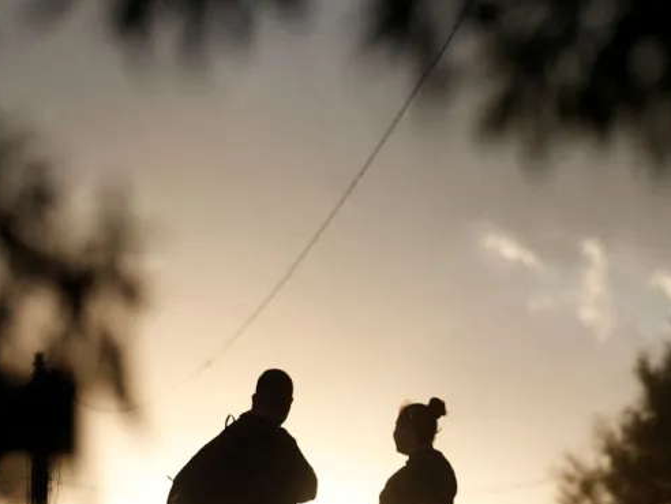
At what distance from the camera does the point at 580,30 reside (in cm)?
479

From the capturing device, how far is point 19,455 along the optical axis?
36410mm

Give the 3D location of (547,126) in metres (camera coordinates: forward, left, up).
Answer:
(4.78, -0.57, 0.34)

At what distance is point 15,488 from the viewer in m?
37.6

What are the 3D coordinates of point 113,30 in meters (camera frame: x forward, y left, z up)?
(4.39, 0.56, 0.56)

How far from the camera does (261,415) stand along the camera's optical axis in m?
7.52

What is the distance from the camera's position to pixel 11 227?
30962mm

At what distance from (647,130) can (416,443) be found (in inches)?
138

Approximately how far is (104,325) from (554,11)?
31.7 m

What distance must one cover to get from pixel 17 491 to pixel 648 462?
524 inches

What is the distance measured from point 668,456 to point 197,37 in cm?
3270

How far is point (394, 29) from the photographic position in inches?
175

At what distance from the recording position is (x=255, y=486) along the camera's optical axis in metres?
7.35

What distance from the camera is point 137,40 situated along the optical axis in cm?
441

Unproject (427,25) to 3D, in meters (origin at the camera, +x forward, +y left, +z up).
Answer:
(4.44, -0.23, 0.57)

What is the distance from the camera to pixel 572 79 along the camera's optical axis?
479 cm
